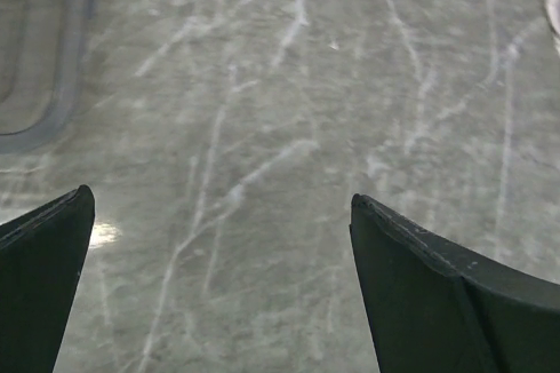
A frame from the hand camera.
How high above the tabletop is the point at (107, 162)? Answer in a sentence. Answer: The point at (107, 162) is 0 mm above the tabletop.
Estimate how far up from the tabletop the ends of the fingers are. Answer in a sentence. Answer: The fingertips are 205 mm off the tabletop.
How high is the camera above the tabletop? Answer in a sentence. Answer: The camera is 349 mm above the tabletop.
